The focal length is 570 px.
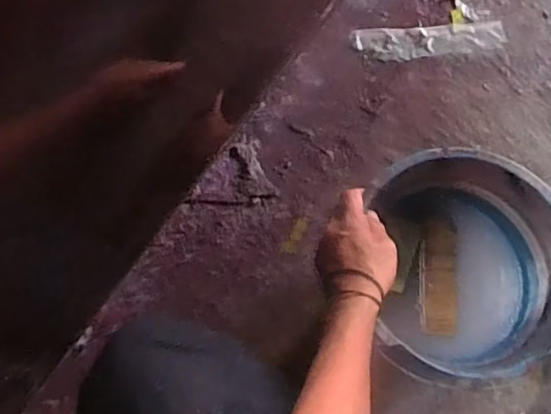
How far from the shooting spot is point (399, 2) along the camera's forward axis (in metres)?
1.004

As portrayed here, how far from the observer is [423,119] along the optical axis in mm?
926

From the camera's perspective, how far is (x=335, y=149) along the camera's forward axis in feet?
3.064

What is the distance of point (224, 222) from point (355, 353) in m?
0.426

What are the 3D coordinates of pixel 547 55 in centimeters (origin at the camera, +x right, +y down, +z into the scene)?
(45.4, -25.3, 95.6)

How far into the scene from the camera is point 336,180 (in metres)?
0.919

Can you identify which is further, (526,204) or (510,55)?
(510,55)

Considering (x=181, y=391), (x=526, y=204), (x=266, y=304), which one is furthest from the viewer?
(x=266, y=304)

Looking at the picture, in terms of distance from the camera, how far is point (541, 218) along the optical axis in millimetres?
674

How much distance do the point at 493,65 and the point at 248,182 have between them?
17.97 inches

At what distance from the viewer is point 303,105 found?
3.167 ft

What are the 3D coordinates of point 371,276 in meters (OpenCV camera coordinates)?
(0.102, 0.073, 0.607)

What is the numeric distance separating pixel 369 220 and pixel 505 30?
1.745 feet

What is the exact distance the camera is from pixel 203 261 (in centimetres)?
89.9

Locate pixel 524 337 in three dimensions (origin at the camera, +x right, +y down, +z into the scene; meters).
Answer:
(0.298, 0.156, 0.685)

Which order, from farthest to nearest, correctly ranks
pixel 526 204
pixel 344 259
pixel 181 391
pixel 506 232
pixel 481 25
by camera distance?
pixel 481 25 > pixel 506 232 > pixel 526 204 > pixel 344 259 > pixel 181 391

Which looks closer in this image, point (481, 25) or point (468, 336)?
point (468, 336)

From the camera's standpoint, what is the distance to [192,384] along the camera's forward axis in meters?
0.524

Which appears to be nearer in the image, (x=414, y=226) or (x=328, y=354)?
(x=328, y=354)

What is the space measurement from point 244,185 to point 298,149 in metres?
0.107

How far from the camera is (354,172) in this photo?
3.007ft

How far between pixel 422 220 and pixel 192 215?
365 mm

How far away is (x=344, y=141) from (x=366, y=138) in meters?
0.036
